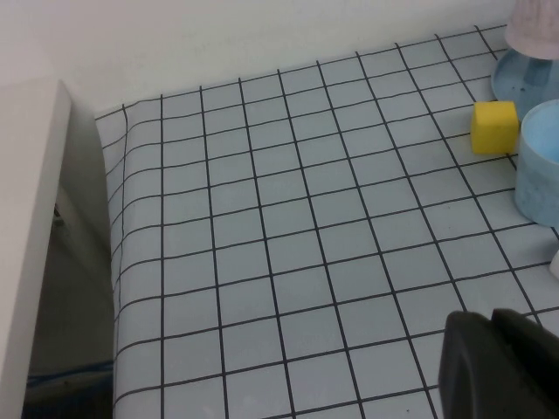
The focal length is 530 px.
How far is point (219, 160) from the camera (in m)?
0.604
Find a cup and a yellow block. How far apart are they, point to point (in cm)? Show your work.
Cup: at (536, 196), depth: about 46.8 cm
Yellow block: at (493, 118), depth: about 53.2 cm
Offset across the image: about 8.1 cm
Depth offset = 53.2 - 46.8 = 6.4 cm
Total distance = sqrt(offset across the image^2 + depth offset^2) = sqrt(8.1^2 + 6.4^2) = 10.3 cm
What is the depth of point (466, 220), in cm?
50.2
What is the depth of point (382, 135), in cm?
59.5
